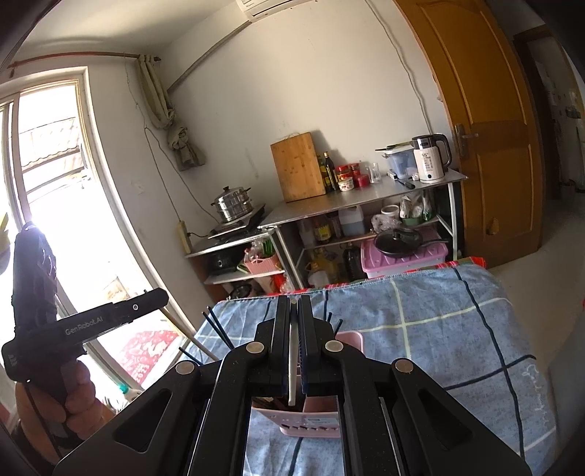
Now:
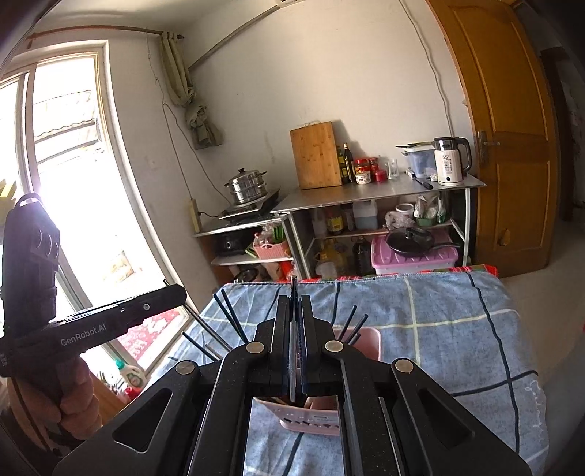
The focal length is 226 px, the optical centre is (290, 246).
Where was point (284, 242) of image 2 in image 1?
[274, 256]
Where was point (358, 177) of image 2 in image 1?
[341, 184]
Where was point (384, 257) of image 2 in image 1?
[374, 261]
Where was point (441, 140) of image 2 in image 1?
[419, 139]
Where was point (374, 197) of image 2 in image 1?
[359, 202]
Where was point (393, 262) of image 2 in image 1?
[383, 264]
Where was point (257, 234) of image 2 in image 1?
[247, 250]
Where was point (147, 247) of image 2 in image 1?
[140, 272]
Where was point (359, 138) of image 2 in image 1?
[338, 146]
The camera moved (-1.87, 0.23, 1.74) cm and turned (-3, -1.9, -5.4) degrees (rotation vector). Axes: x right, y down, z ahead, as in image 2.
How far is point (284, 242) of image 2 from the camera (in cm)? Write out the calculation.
In image 1: (274, 256)
Lens distortion: small
Corrected for the turn = (274, 256) rotated by (3, 1.9, 5.4) degrees = (281, 243)
Disparity in x = 281 − 284 = -3 px, too small to triangulate
Estimated depth ≈ 136.1 cm
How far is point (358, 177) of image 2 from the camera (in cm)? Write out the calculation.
In image 1: (341, 184)
Lens distortion: small
Corrected for the turn = (341, 184) rotated by (3, 1.9, 5.4) degrees = (356, 176)
Disparity in x = 356 − 358 = -2 px, too small to triangulate
Estimated depth ≈ 134.2 cm
